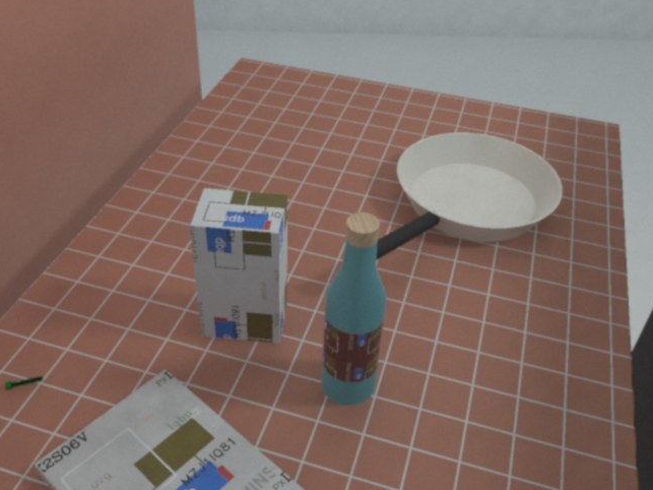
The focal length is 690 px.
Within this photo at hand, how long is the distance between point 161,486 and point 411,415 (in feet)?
0.875

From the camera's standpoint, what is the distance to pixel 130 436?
68.9 cm

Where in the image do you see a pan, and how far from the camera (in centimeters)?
[473, 189], 105.3 centimeters

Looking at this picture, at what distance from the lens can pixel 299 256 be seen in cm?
92.8

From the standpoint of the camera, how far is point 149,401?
722 millimetres

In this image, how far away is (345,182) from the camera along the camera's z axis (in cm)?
106.1

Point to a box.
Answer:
(241, 263)

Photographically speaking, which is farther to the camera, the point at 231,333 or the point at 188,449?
the point at 231,333

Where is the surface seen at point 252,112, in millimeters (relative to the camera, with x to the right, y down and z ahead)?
(-131, -234, 1210)

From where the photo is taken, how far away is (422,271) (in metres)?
0.915

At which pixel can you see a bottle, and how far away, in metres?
[353, 316], 0.659 metres

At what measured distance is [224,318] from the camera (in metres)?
0.791

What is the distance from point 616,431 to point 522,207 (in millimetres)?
381

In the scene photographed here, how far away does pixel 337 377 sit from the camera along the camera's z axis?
28.49 inches

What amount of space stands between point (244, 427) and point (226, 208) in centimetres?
23.0

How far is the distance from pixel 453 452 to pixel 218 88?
0.820 metres

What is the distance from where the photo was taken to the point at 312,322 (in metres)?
0.839

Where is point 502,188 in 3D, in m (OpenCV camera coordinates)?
(0.270, -0.087, 1.058)

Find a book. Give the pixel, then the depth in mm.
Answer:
[172, 471], 663 mm

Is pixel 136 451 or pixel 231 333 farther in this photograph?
pixel 231 333
